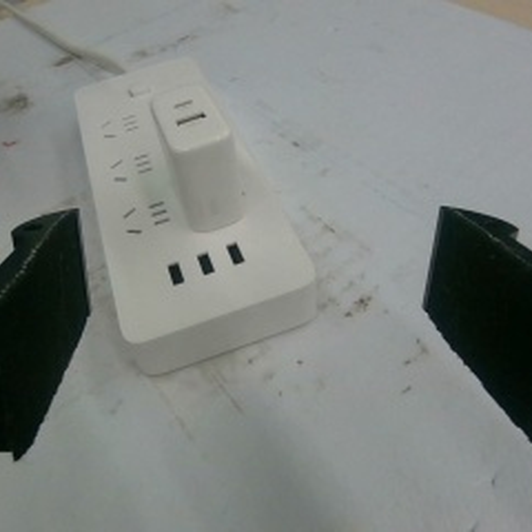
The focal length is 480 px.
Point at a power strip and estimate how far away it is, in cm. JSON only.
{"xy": [211, 269], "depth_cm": 21.1}
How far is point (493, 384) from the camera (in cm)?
8.9
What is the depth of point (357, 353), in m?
0.208
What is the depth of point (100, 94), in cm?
31.8
